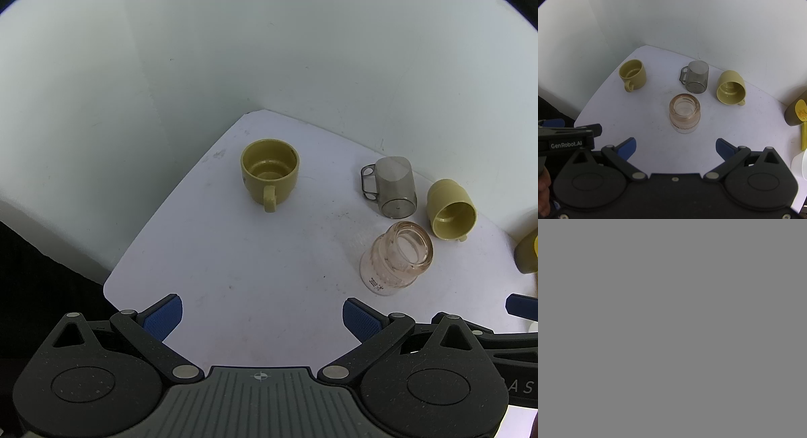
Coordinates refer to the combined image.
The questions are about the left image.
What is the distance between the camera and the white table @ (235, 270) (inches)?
around 14.9 in

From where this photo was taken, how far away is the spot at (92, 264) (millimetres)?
around 786 mm

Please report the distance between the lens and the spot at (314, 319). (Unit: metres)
around 0.336 m

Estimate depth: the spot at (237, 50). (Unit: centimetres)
around 44.1 cm

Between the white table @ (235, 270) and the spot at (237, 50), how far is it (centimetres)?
around 47.0 cm

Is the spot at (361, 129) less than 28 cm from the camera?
nope

